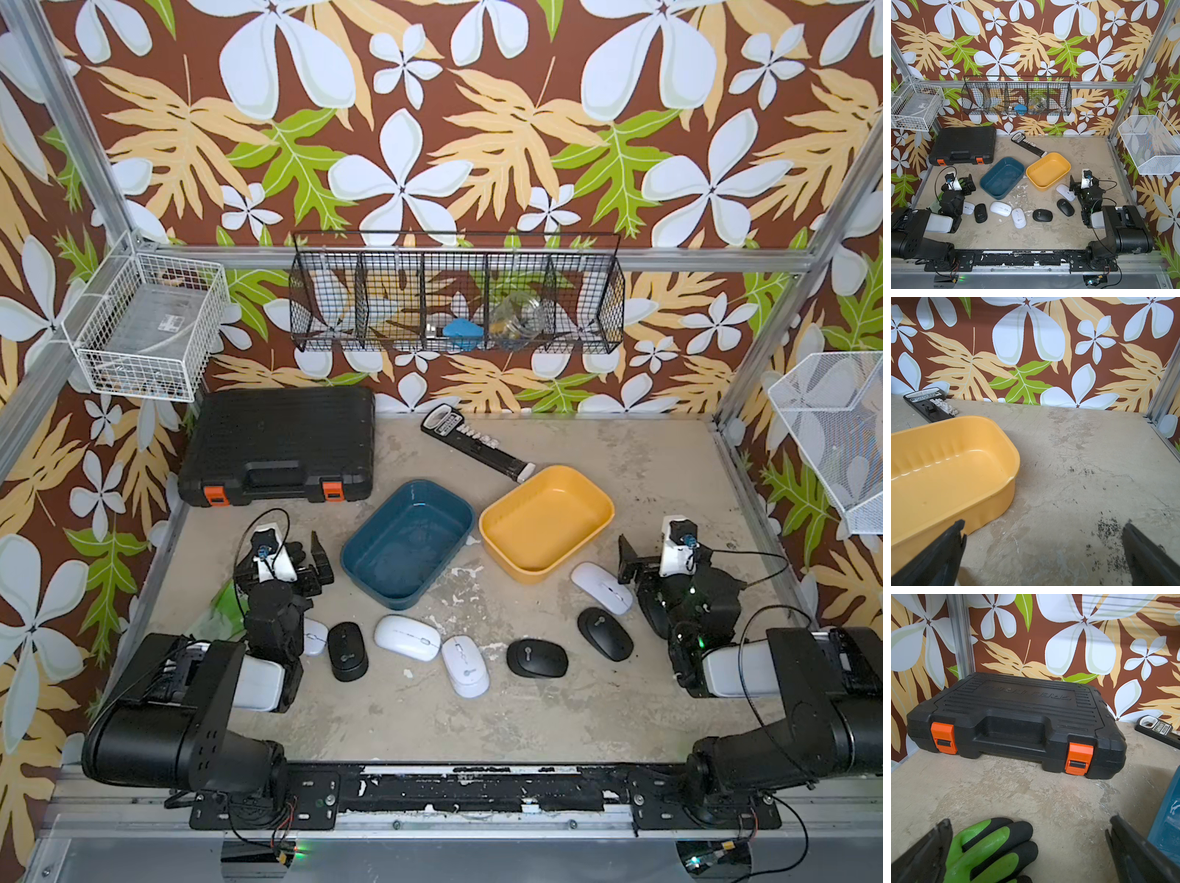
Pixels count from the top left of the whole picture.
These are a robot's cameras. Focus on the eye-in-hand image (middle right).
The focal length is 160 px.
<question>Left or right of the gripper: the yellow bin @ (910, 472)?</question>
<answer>Left</answer>
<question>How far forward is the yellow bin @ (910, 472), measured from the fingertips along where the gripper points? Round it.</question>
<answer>Around 14cm</answer>
